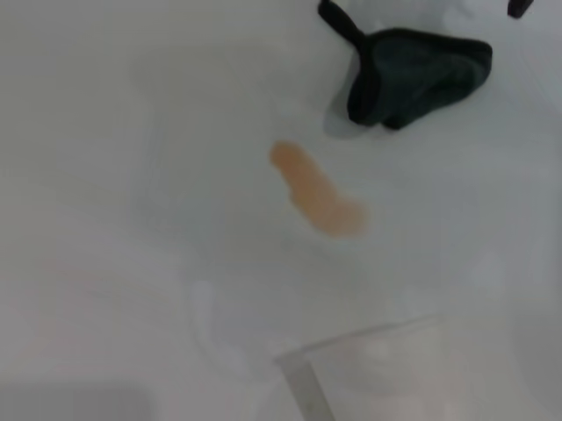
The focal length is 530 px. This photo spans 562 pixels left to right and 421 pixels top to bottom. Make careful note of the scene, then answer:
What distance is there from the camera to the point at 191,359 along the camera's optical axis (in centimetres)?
28.2

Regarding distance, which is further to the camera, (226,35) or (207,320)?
(226,35)

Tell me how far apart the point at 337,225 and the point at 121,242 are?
129 mm

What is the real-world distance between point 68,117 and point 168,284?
0.123 m

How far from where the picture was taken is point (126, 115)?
337 mm

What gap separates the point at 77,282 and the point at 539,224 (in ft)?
0.962

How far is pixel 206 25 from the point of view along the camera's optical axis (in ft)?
1.250

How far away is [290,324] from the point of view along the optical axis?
0.983ft

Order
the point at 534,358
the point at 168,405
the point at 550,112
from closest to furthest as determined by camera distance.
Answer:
the point at 168,405 < the point at 534,358 < the point at 550,112

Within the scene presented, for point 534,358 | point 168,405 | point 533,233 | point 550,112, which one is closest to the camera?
point 168,405

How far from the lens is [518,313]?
1.083ft

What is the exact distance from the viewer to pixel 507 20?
0.444 meters

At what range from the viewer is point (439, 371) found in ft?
0.999

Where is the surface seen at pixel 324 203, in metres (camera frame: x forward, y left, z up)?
(0.337, -0.031, 0.006)

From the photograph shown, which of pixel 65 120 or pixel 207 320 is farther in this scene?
pixel 65 120

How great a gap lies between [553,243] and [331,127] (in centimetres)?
16.6

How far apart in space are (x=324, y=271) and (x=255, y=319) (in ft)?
0.169

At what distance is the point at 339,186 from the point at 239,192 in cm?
6.6

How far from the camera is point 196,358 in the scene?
11.11 inches

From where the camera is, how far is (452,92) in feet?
1.234

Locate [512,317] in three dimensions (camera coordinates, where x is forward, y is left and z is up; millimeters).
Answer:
(328, -144, -64)

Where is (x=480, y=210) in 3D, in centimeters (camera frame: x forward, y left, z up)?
(35.7, -13.6, 0.2)
